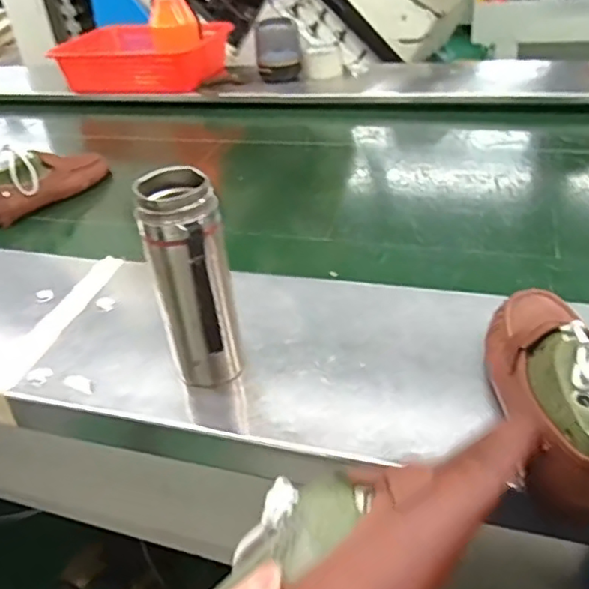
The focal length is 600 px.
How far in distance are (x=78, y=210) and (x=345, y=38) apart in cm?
101.2

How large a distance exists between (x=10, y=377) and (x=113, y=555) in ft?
2.474

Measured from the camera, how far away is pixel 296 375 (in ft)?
1.912

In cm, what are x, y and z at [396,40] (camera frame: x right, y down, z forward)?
(28.6, -71.4, 167.6)

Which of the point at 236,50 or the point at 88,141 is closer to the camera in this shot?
the point at 88,141

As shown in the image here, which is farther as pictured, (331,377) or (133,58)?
(133,58)

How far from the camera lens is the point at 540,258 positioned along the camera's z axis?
0.775m

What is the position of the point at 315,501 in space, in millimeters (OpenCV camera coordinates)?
(13, 131, 376)

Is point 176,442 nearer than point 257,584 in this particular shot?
No

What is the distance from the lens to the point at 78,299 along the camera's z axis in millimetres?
718

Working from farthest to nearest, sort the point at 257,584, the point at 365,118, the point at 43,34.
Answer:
1. the point at 43,34
2. the point at 365,118
3. the point at 257,584

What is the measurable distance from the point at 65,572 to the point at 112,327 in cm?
79.3

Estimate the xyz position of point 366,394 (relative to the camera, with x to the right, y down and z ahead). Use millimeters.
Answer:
(68, 94, 560)

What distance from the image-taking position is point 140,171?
1.630 m

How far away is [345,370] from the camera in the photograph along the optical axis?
580 mm

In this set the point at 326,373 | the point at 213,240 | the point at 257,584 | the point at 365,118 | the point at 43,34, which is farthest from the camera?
the point at 43,34

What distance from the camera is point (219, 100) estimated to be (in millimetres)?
1404

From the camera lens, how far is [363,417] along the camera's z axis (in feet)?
1.787

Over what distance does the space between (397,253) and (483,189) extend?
22.5cm

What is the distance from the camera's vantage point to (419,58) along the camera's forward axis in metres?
1.671

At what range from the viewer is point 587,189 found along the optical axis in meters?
0.909

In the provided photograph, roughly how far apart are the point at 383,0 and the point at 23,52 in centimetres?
147.4

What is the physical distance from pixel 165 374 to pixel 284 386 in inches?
5.01
